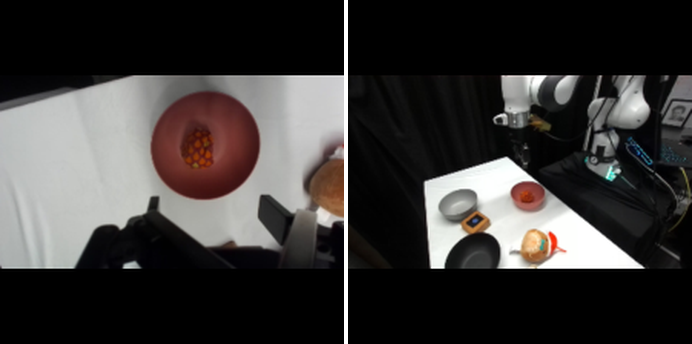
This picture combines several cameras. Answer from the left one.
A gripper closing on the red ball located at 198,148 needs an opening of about 4.8 cm.
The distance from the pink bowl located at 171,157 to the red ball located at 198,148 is 6.6 cm.
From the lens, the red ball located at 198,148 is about 29.9 cm away.
